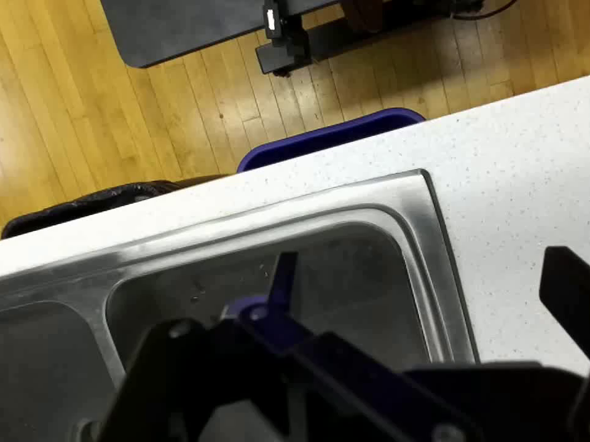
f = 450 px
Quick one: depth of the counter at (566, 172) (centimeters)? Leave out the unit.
41.1
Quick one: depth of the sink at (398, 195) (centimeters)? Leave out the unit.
43.5
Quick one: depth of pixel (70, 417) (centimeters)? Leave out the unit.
62.8
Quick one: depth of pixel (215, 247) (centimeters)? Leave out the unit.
48.8
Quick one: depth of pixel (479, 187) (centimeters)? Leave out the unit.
43.0
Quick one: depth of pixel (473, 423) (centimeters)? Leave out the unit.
7.0
